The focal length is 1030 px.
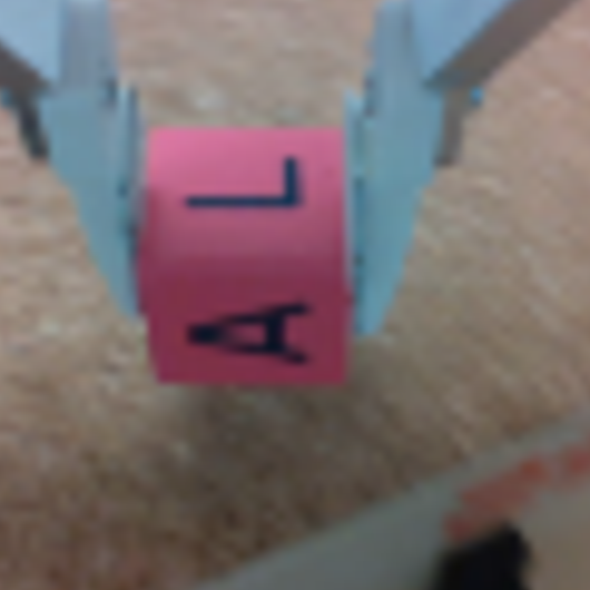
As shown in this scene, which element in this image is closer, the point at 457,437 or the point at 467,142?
the point at 457,437

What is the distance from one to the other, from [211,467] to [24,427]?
0.135 ft

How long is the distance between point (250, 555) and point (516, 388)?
6.7 cm

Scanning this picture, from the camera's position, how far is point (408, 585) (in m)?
0.243

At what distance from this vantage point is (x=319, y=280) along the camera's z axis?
186 mm

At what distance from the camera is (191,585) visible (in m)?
0.198

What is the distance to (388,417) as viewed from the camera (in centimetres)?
22.0

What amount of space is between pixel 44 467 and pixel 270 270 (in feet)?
0.224

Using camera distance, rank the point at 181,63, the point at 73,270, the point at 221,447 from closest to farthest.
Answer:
the point at 221,447, the point at 73,270, the point at 181,63

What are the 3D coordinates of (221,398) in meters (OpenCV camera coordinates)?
(-0.016, 0.022, 0.224)

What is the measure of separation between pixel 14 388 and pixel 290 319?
0.229ft

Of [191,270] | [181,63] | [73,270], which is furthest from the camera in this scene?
[181,63]

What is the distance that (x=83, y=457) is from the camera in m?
0.215

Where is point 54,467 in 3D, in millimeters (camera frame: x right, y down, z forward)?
(-50, 35, 214)

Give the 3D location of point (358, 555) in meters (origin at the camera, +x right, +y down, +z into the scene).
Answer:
(0.013, 0.053, 0.214)

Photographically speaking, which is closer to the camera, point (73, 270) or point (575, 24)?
point (73, 270)

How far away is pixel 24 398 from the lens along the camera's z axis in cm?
22.4

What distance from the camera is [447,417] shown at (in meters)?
0.219

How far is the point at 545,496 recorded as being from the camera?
0.242m

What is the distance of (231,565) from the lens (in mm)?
201

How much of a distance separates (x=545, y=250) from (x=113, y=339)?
10.3 cm

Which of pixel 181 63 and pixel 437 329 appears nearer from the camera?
pixel 437 329

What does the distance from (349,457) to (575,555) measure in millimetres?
103
